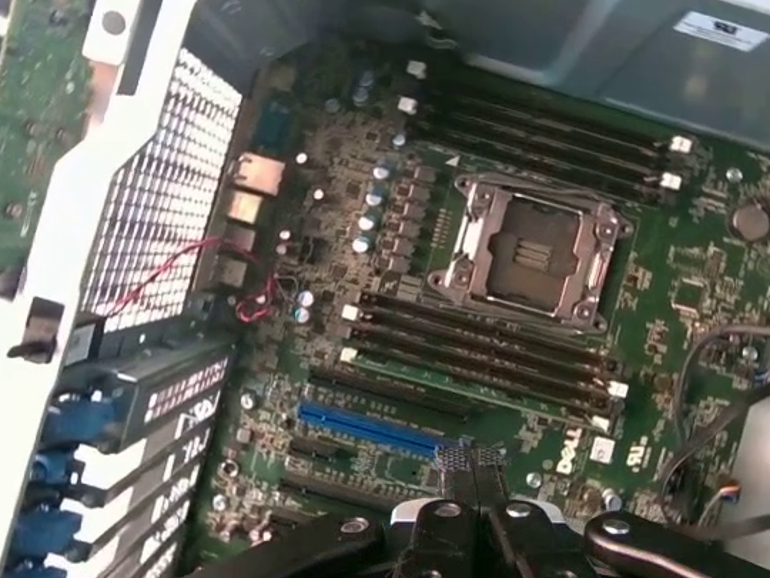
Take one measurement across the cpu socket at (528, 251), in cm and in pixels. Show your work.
Real size ≈ 8.4 cm
Opposite edges: (458, 234), (606, 271)
Size in the image = √((606 − 458)² + (271 − 234)²) = 153 px
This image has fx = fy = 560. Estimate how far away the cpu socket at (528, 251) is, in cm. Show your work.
Depth = focal length × real size ÷ size in the image = 560 × 8.4 ÷ 153 = 30.7 cm
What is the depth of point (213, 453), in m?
0.312
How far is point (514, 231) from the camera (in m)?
0.312
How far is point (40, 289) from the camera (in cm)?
16.2
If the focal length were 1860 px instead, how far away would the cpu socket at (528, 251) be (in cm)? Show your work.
Depth = focal length × real size ÷ size in the image = 1860 × 8.4 ÷ 153 = 102.1 cm
